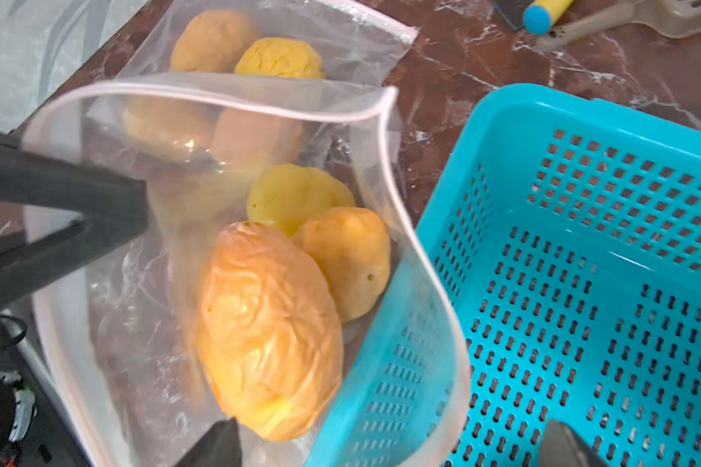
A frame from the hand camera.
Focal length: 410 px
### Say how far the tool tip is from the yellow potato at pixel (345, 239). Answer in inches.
4.8in

